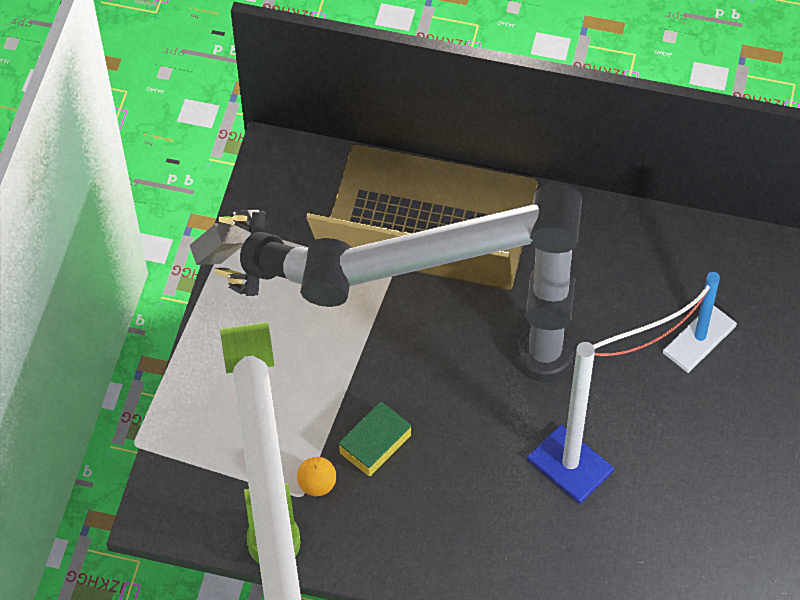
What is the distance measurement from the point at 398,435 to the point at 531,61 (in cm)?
64.4

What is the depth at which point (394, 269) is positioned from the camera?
3.278 m

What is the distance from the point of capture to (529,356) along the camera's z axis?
3.619m

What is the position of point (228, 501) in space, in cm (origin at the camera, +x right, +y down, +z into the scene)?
(-27.4, 32.2, 352.7)

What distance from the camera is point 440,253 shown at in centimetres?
327.0

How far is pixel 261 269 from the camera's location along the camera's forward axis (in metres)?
3.387

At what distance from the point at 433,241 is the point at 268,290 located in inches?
21.13

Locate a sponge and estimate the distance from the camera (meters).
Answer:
[375,438], 3.543 meters

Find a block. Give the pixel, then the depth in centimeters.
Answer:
(217, 244), 344.5 centimeters

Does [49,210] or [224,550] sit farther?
[49,210]

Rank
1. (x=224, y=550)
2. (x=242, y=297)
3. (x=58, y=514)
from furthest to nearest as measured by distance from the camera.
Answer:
(x=58, y=514) → (x=242, y=297) → (x=224, y=550)

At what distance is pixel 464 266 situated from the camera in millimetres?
3636

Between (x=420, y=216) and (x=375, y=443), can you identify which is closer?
(x=375, y=443)

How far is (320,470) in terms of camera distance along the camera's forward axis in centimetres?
348.9

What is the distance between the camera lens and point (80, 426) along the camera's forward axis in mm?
4226

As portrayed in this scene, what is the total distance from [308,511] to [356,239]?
1.494 ft

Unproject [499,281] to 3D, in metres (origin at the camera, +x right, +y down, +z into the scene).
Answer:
(0.166, -0.031, 3.682)

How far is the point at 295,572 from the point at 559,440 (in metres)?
0.710

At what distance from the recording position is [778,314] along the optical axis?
3697mm
